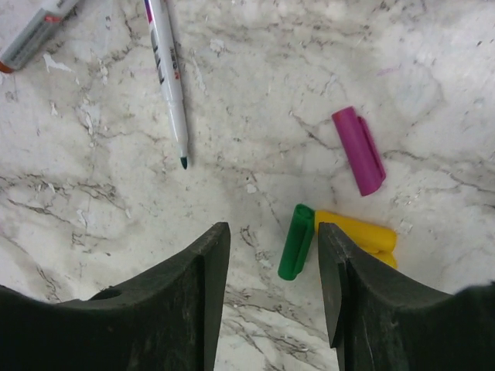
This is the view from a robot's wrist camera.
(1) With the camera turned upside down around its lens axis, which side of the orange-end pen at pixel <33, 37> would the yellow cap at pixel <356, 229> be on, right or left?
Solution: Left.
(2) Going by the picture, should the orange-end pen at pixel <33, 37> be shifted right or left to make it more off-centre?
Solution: Left.
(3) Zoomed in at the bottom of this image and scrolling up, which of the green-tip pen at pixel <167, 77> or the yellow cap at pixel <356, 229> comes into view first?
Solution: The yellow cap.
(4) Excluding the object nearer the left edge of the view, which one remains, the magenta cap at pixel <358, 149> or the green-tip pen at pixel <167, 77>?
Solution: The magenta cap.
